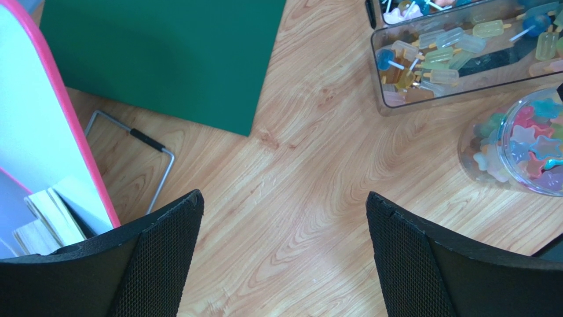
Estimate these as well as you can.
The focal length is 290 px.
What is the forward (approach-axis) distance from the jaw tips to the green board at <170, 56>?
[a] 0.249 meters
[b] 0.376 meters
[a] 0.249 meters
What's the lateral misalignment of the green board relative to the jaws?
[a] left 0.146 meters
[b] right 0.146 meters
[a] left 0.146 meters
Straight-line distance, gripper fingertips to the round container at <511, 141>?
[a] 0.202 meters
[b] 0.127 meters
[c] 0.080 meters
[a] 0.202 meters
